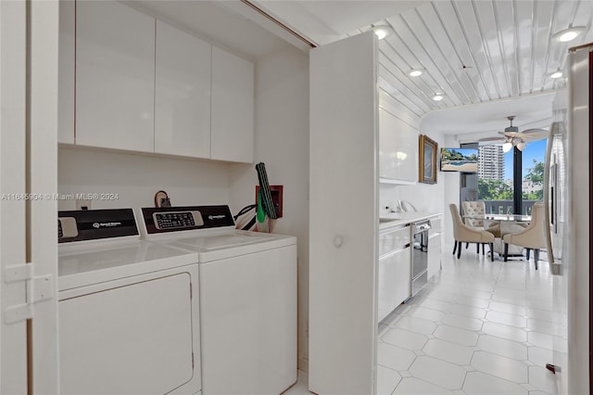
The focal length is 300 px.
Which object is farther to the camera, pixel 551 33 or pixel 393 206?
pixel 393 206

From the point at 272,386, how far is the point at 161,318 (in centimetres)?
89

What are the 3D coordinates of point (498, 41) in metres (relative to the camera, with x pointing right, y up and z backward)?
(1.64, 1.27, -2.42)

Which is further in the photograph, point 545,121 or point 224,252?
point 545,121

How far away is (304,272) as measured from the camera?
2061 mm

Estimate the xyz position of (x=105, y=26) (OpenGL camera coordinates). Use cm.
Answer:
(-97, 86, -150)

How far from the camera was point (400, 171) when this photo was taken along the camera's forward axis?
12.5 ft

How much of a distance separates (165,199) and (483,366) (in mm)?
2524

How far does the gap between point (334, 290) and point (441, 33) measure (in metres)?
2.09

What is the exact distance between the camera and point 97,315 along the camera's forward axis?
1.08m

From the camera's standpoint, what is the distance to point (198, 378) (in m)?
1.38

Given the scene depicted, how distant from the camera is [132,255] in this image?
1.34 m

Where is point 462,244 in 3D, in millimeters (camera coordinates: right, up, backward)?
(3769, -1060, -6758)

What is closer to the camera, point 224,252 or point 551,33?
point 224,252

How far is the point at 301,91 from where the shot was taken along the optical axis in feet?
6.77

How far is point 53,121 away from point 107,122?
86 cm

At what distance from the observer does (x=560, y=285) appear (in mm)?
1601

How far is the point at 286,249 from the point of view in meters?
1.87

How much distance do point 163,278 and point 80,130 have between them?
0.85 meters

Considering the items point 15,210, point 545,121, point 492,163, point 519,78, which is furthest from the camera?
point 492,163

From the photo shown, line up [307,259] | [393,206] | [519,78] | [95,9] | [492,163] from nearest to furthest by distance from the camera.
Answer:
[95,9], [307,259], [519,78], [393,206], [492,163]

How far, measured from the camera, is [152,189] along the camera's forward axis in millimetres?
2020

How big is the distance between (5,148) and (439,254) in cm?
452
